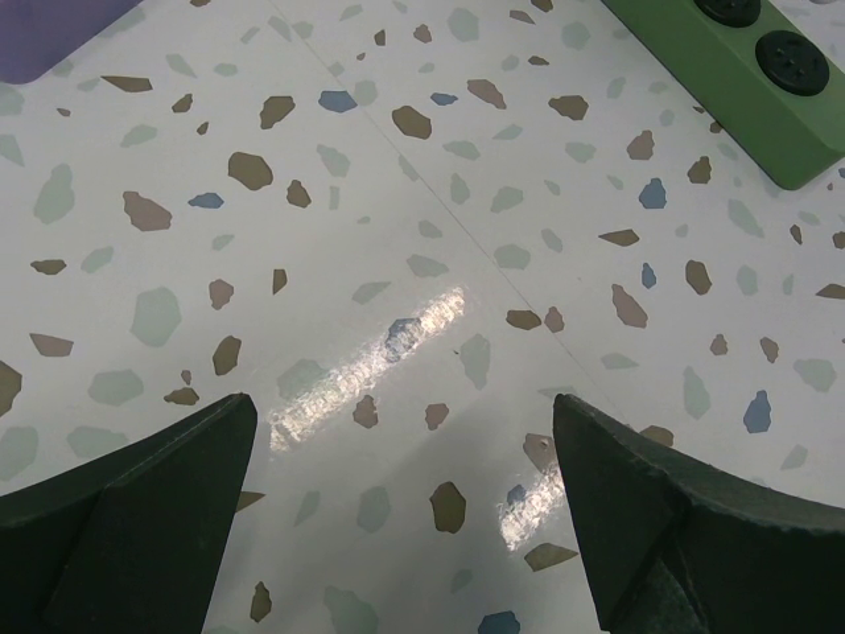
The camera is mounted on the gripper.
How far ahead along the tool axis is the green power strip from the TCP?
a: 25.1 cm
b: 13.5 cm
b
My fingers vs the green power strip: how far apart, left to right?
a: left by 17.2 cm
b: right by 17.2 cm
b
